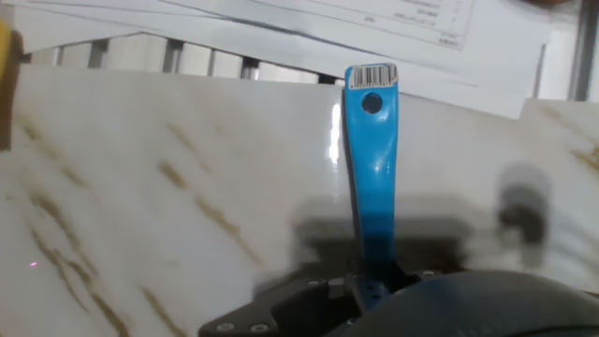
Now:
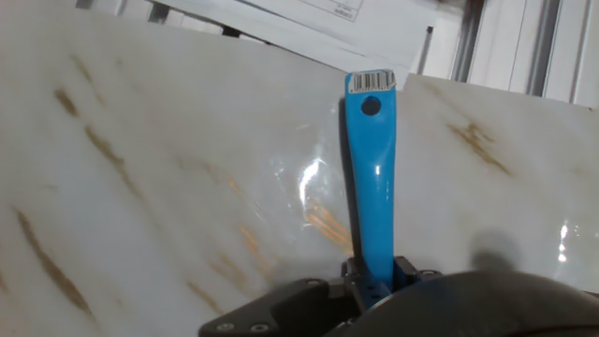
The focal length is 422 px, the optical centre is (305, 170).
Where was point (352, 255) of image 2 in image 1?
hidden
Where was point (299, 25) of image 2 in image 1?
[400, 61]
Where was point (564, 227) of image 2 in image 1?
out of view
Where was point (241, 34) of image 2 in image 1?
[336, 80]
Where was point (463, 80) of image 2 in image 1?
[583, 99]
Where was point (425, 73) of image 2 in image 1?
[541, 96]
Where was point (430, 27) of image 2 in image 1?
[543, 45]
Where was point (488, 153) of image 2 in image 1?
out of view
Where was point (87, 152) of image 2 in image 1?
[203, 223]
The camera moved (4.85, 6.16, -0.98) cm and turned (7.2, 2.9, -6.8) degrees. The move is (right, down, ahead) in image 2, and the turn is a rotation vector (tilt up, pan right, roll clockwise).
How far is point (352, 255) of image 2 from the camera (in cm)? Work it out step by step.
Match in image 1: hidden, so can't triangulate
Estimated depth ≈ 23.3 cm
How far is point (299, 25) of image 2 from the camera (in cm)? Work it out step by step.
Match in image 1: (400, 61)
Lens distortion: small
With the camera's turn undone = (400, 61) rotated by (-7.2, -2.9, 6.8) degrees = (385, 127)
Shift in y = 127 − 25 = 102 px
Pixels from centre = 127 − 170 = -43 px
Depth = (focal length × move down − pixels from centre × move ahead) ÷ shift = (422 × 6.16 − (-43) × (-0.98)) ÷ 102 = (2599.52 − 42.14) ÷ 102 = 2557.38 ÷ 102 = 25.1 cm
